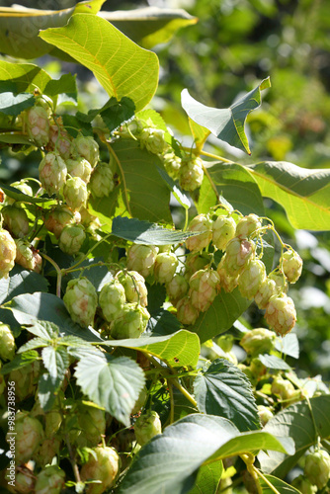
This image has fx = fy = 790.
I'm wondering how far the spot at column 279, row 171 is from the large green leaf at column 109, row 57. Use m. roughly 0.199 metres
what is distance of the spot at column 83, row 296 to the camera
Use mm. It's 559 millimetres away.
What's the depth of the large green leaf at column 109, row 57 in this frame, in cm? Somewhere near 66.0 centimetres.
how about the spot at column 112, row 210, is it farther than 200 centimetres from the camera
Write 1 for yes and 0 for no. 0
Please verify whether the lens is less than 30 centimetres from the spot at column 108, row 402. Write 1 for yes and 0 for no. 0
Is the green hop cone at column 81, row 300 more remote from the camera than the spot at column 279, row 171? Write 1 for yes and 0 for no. 0
